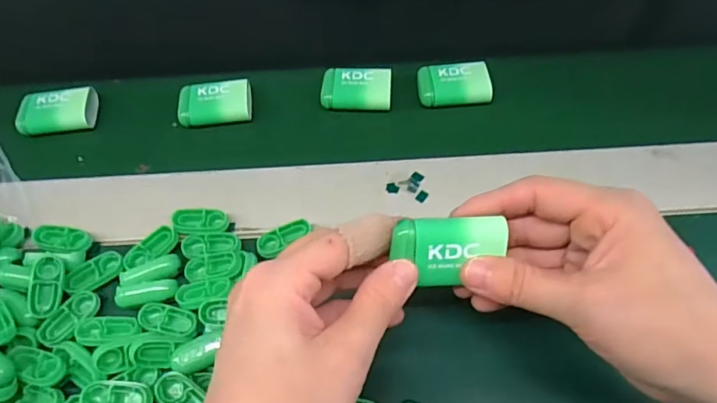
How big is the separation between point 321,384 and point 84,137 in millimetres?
281

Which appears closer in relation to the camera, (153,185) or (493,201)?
(493,201)

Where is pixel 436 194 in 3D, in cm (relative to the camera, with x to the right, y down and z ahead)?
(5.0, -0.4, 31.1)

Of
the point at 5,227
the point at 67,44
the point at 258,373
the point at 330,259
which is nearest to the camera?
the point at 258,373

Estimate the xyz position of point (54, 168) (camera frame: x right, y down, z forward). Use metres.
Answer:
(-0.208, -0.023, 0.334)

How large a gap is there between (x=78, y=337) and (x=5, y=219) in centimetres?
10.0

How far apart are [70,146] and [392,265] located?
0.267 m

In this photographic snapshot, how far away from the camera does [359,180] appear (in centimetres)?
32.1

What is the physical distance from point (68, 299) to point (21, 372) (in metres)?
0.042

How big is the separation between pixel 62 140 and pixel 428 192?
26.3cm

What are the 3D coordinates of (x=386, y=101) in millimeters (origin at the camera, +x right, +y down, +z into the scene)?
(20, -72, 351)

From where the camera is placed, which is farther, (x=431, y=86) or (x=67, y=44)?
(x=67, y=44)

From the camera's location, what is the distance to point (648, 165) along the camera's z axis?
0.323 m

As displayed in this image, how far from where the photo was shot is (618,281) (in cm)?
18.9

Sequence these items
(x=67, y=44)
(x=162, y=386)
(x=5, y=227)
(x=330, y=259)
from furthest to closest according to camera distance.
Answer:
1. (x=67, y=44)
2. (x=5, y=227)
3. (x=162, y=386)
4. (x=330, y=259)

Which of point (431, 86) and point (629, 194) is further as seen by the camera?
point (431, 86)

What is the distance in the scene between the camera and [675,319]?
180 mm

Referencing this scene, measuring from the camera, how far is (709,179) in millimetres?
315

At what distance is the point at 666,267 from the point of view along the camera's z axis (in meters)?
0.188

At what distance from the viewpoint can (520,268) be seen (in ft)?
0.687

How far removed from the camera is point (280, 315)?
0.182m

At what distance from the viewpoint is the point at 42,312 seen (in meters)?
0.265

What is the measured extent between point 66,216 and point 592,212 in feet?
0.988
